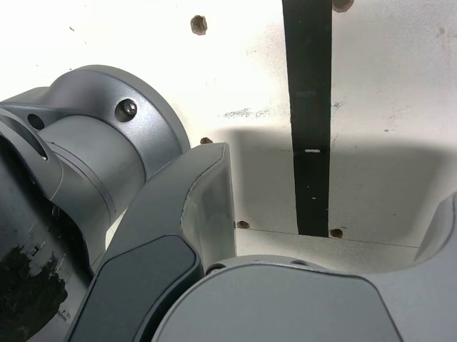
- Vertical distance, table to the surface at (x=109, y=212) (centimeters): 5.8
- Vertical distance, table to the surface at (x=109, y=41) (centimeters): 0.0
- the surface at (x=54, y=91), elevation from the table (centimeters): 1.7
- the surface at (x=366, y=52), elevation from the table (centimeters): 0.0
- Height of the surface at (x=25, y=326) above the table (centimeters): 11.5
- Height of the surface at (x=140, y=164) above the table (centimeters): 2.4
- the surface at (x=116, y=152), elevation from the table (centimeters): 3.3
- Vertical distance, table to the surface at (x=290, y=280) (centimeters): 10.4
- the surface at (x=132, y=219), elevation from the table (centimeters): 9.2
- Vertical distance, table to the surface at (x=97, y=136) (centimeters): 3.4
